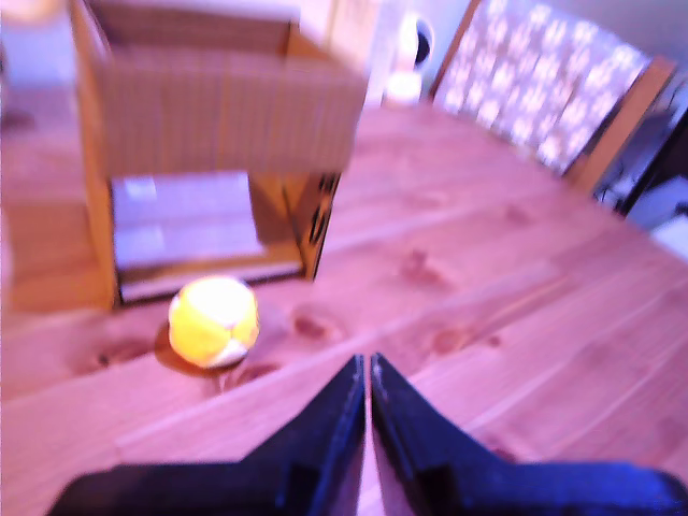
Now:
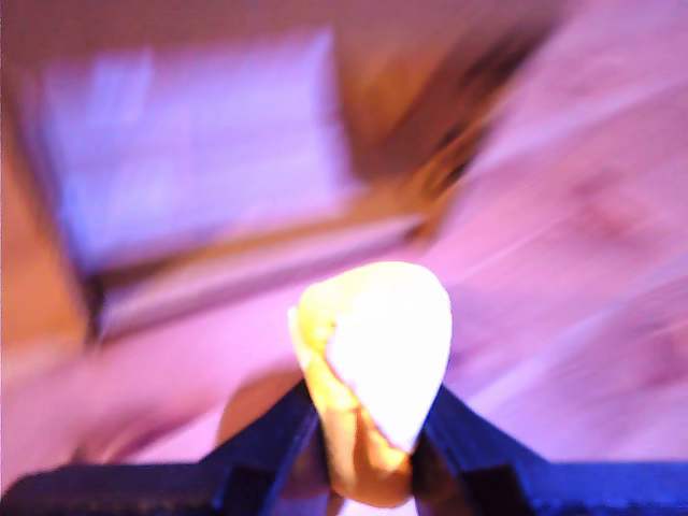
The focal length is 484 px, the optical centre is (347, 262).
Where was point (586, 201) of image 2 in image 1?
[417, 262]
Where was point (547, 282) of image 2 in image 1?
[382, 300]
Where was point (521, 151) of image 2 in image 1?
[383, 233]
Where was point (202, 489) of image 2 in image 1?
on the gripper
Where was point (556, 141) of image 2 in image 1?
[406, 229]
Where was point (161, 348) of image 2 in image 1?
[152, 313]
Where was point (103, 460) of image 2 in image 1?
[114, 361]
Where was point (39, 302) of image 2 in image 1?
[84, 287]
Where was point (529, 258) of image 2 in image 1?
[374, 288]
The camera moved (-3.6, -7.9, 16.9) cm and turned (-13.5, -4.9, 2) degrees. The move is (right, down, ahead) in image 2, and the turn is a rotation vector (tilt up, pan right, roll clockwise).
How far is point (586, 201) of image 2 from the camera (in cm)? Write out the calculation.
Same point in image 1: (417, 262)
Lens distortion: small
Without the rotation = (417, 262) rotated by (13.5, 4.9, -2) degrees = (461, 141)
Disparity in x = 461 - 586 = -125 px
Pixels from centre = 461 - 347 = 114 px
Depth = (focal length · move right - pixels from centre · move ahead) / disparity = (484 · (-3.6) - 114 · 16.9) / (-125) = (-1742.4 - 1926.6) / (-125) = -3669 / (-125) = 29.4 cm
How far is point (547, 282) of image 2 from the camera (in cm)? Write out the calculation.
Same point in image 1: (382, 300)
Lens distortion: small
Without the rotation = (382, 300) rotated by (13.5, 4.9, -2) degrees = (424, 183)
Disparity in x = 424 - 547 = -123 px
Pixels from centre = 424 - 347 = 77 px
Depth = (focal length · move right - pixels from centre · move ahead) / disparity = (484 · (-3.6) - 77 · 16.9) / (-123) = (-1742.4 - 1301.3) / (-123) = -3043.7 / (-123) = 24.7 cm
